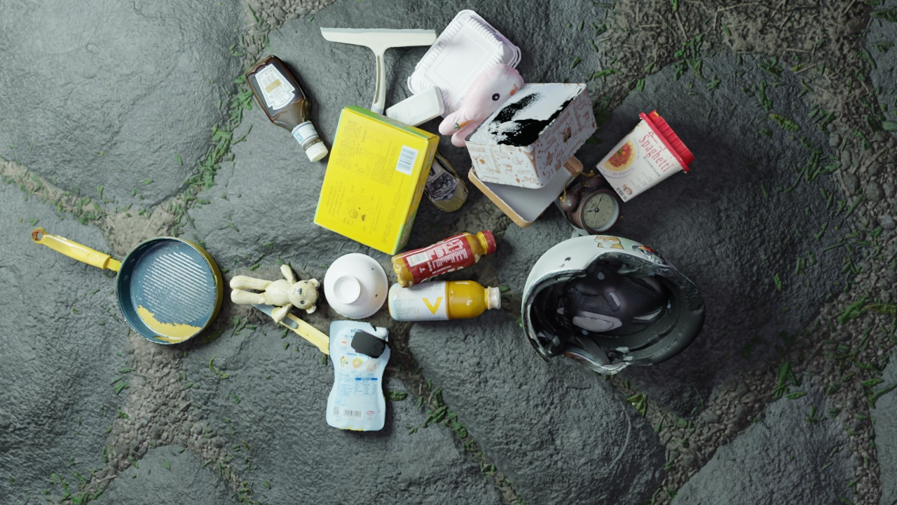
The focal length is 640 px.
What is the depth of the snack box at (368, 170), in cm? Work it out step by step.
Edge pixels: (392, 119), (354, 240)
Physical size: about 21.4 cm
Size in the image = sqrt((392 - 354)^2 + (240 - 119)^2) = 127 px
Distance = focal length * physical size / size in the image = 640 * 21.4 / 127 = 107.8 cm
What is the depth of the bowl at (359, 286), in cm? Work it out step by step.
Edge pixels: (355, 253), (355, 319)
Physical size: about 11.6 cm
Size in the image = 319 - 253 = 66 px
Distance = focal length * physical size / size in the image = 640 * 11.6 / 66 = 112.5 cm
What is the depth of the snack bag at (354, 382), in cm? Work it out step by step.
Edge pixels: (361, 321), (356, 431)
Physical size: about 19.5 cm
Size in the image = sqrt((361 - 356)^2 + (431 - 321)^2) = 110 px
Distance = focal length * physical size / size in the image = 640 * 19.5 / 110 = 113.5 cm
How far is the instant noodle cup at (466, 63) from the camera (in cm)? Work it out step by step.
Edge pixels: (506, 37), (442, 115)
Physical size: about 17.0 cm
Size in the image = sqrt((506 - 442)^2 + (115 - 37)^2) = 101 px
Distance = focal length * physical size / size in the image = 640 * 17.0 / 101 = 107.7 cm
